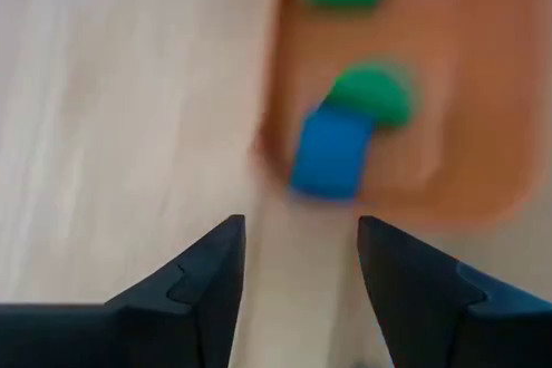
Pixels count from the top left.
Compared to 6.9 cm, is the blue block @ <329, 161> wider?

No.

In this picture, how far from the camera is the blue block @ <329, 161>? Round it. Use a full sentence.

The depth of the blue block @ <329, 161> is 6 in.

